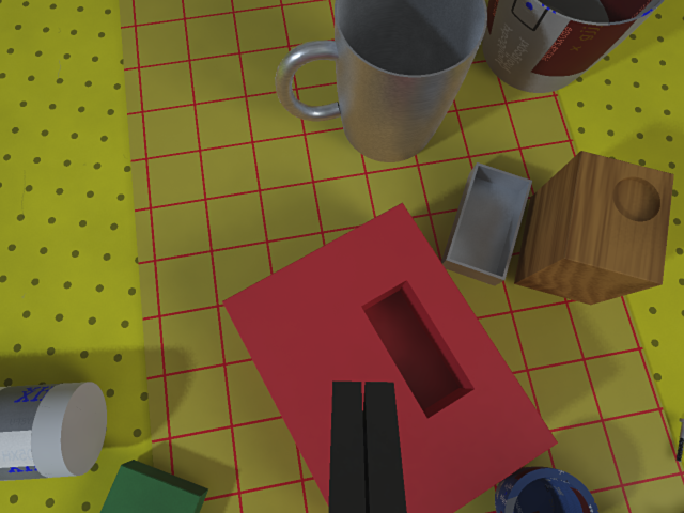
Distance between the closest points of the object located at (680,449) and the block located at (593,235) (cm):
8.4 cm
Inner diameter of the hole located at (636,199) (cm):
2.6 cm
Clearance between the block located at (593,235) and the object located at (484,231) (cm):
0.7 cm
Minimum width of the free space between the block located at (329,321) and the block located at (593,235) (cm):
5.2 cm
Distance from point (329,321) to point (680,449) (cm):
23.0 cm
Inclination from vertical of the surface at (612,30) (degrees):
3 deg
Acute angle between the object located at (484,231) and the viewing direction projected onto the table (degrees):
17 deg
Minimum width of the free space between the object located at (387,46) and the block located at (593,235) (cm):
7.6 cm
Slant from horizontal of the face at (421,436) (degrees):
0 deg
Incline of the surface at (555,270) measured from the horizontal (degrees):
90 deg
